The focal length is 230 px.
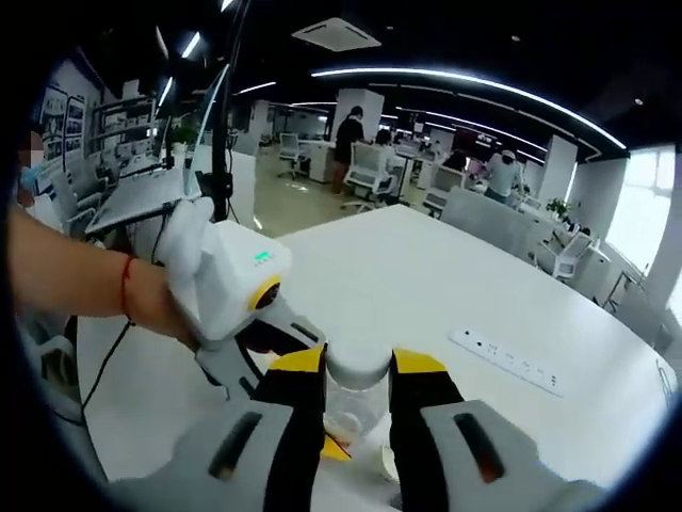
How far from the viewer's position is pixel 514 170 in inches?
74.19

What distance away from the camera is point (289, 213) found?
2.676 metres

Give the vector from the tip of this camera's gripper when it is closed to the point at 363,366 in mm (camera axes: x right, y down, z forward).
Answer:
(-6, -3, -38)

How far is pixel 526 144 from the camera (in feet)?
12.180

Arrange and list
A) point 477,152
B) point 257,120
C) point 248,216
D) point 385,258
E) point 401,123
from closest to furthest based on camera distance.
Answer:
point 385,258
point 248,216
point 477,152
point 401,123
point 257,120

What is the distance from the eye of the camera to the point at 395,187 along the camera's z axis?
333.2 cm

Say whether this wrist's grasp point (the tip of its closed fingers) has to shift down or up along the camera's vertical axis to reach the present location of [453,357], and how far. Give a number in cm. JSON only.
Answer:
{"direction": "down", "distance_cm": 11.9}

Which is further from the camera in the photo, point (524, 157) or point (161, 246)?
point (524, 157)

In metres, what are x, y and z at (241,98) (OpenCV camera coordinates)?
(-2.561, -3.439, 3.867)

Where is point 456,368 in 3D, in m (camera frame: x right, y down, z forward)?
(0.160, 0.185, 0.285)

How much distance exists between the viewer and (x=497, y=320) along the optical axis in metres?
0.392

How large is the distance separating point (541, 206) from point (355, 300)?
4338mm

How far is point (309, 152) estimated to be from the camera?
418.9cm

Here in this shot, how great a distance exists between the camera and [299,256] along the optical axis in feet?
1.619

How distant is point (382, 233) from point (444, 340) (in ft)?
1.328

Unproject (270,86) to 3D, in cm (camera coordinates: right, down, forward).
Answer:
(-194.9, -380.6, 405.0)

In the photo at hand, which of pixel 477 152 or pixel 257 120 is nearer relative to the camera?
pixel 477 152

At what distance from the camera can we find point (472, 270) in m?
0.571

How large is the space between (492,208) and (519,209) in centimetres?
182.1

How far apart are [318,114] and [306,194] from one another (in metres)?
2.685

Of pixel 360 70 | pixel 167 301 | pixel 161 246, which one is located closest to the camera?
pixel 161 246

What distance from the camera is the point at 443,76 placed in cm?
312.3

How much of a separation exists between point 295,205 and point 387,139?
1505mm

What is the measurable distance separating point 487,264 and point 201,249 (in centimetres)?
73.4

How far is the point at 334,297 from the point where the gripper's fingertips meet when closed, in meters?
0.274

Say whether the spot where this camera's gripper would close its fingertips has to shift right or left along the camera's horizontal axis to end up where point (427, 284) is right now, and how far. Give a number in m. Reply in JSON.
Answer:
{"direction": "right", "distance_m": 0.155}

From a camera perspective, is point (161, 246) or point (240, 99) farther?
point (240, 99)
